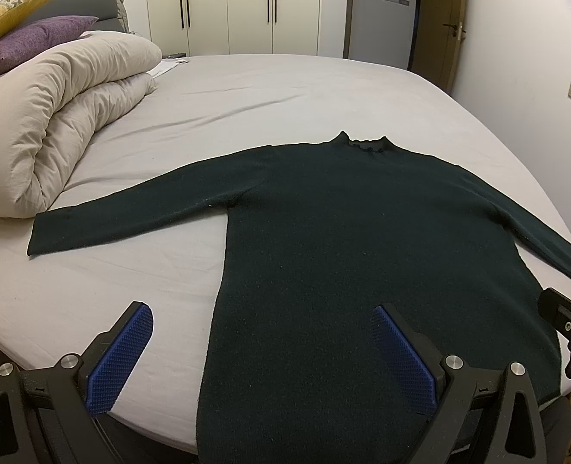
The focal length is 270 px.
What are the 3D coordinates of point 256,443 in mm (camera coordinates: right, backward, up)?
(-18, -159, -164)

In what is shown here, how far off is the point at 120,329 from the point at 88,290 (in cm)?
24.9

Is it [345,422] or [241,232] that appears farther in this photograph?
[241,232]

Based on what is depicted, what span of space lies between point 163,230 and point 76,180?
29.5 cm

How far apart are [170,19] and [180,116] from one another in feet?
8.32

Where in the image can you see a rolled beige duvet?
[24, 136]

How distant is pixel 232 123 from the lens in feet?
1.89

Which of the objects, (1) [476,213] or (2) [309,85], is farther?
(2) [309,85]

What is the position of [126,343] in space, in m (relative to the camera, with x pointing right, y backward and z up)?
(-0.057, -0.079, -0.041)

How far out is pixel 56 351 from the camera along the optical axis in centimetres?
18.9

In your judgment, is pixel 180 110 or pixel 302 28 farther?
pixel 302 28

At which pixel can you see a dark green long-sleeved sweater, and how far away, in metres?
(355, 244), 0.310 metres

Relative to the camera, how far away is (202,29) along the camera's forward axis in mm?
2095

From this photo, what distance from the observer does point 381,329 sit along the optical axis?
0.10 m

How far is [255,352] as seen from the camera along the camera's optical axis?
0.22 m

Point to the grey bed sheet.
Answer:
(269,93)

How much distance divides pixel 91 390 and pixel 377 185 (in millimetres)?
418

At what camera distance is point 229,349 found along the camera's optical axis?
21.6 cm

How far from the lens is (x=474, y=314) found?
0.24 metres

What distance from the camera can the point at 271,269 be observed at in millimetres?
282
